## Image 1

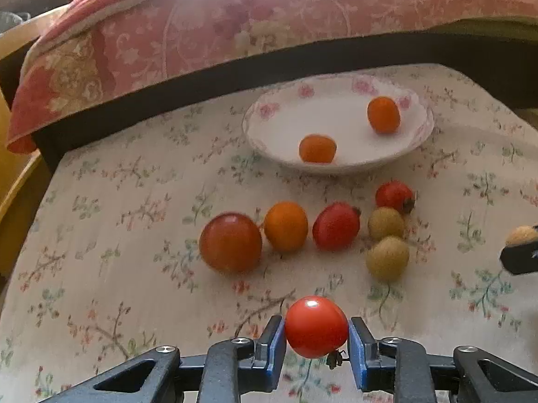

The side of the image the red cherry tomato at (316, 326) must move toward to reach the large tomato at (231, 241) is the left.
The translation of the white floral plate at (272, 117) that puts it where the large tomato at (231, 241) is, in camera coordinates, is 7 mm to the left, 132 mm down and 129 mm back.
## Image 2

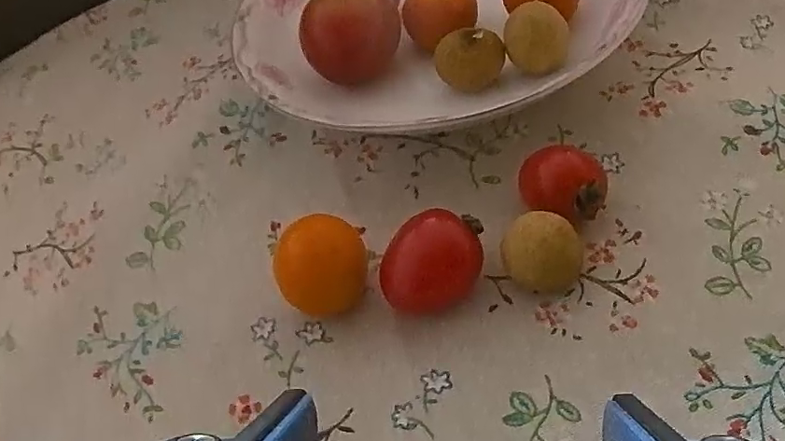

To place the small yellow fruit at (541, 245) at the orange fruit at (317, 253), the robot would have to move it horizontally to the left in the image.
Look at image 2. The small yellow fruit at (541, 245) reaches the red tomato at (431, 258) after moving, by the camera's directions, 34 mm to the left, 4 mm down and 0 mm forward.
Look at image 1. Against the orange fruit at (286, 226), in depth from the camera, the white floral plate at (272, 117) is farther.
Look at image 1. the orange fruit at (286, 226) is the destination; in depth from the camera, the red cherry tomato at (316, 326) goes farther
